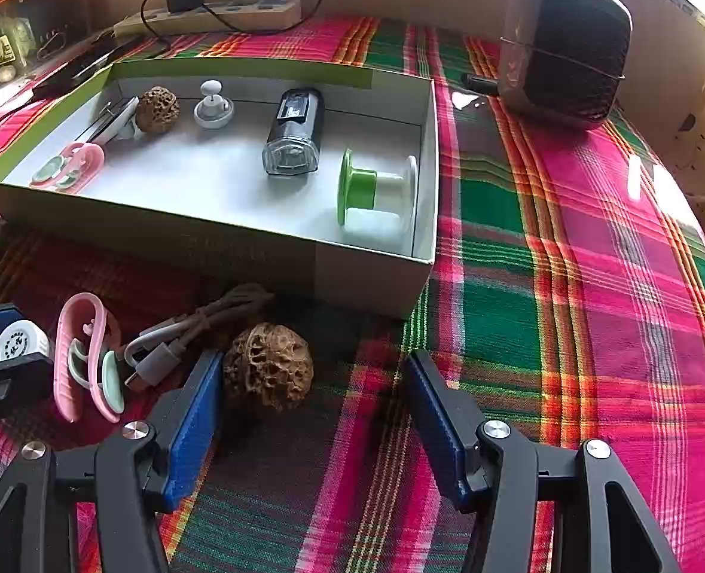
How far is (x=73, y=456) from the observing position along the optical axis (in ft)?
0.201

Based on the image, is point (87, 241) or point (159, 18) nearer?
point (87, 241)

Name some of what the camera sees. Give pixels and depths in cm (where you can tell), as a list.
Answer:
- power strip (207, 17): 32.5 cm
- grey cable (189, 331)
- brown walnut (268, 366): 10.2 cm
- grey heater (563, 49): 20.1 cm

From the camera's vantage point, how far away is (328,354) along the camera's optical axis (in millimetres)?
130

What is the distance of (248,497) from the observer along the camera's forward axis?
3.89 inches

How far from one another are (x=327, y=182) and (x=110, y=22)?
0.613m

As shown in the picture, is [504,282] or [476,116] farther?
[476,116]

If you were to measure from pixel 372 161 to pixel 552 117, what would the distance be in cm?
18.3

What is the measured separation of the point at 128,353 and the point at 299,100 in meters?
0.160

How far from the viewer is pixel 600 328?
0.482 feet

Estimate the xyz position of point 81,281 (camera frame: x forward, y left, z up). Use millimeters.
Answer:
(134, 122, 1)

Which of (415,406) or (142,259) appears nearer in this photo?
(415,406)

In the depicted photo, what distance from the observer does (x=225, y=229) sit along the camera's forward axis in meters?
0.116

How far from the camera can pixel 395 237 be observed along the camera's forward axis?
16.3 centimetres

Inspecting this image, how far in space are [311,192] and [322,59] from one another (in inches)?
7.64

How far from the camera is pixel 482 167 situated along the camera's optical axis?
20.5 cm

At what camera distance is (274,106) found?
22.0 cm

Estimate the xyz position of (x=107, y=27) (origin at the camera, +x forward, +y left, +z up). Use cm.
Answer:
(41.5, 41.7, 45.5)
